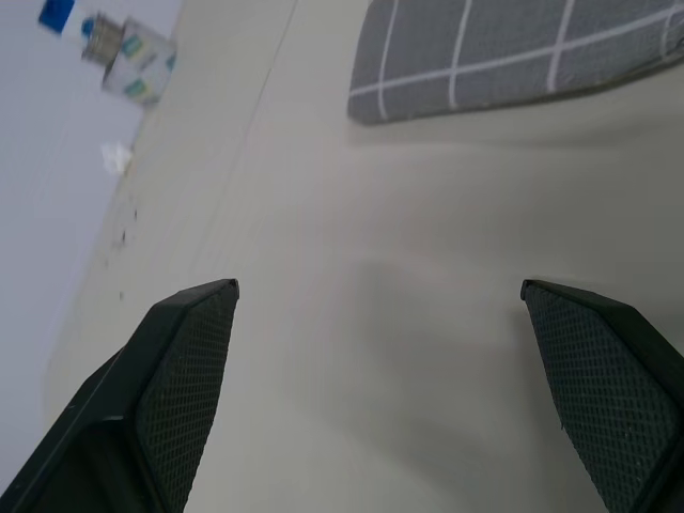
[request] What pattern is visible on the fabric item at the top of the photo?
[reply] A grid of pale lines
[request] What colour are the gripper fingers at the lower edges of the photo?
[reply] The gripper fingers are black.
[request] Find the depth of the spot at (513, 55). (in m) Return JSON.
[reply] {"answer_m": 0.117}
[request] please estimate depth for the surface at (482, 99)
(in m) Return JSON.
[reply] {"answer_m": 0.129}
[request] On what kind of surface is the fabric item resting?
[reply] A plain, pale, smooth surface
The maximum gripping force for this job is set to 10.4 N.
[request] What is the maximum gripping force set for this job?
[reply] The maximum gripping force is set to 10.4 N.
